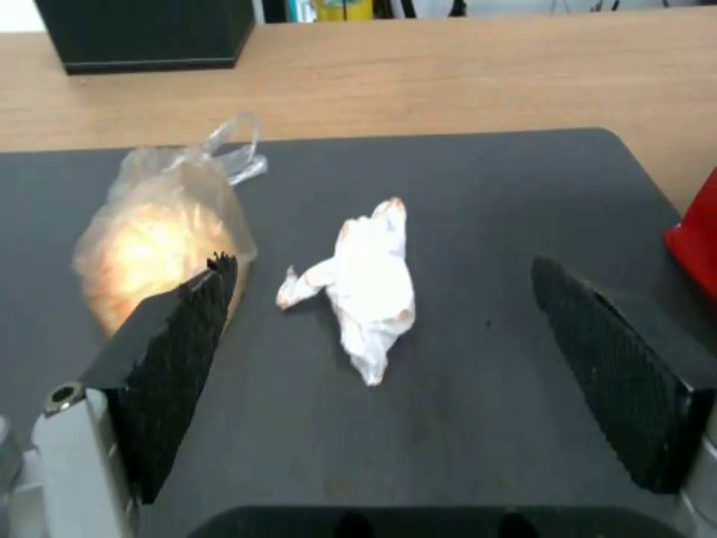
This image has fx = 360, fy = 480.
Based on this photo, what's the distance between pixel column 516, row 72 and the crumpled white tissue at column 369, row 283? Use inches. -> My estimate is 11.8 inches.
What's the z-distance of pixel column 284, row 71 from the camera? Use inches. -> Pixel column 284, row 71 sits about 15.7 inches away.
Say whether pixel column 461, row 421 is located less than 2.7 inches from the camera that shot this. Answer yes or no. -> no
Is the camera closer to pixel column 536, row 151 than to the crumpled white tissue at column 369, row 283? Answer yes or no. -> no
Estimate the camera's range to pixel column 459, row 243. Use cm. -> Depth: 23.9 centimeters.
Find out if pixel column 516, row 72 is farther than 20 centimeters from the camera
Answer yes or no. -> yes
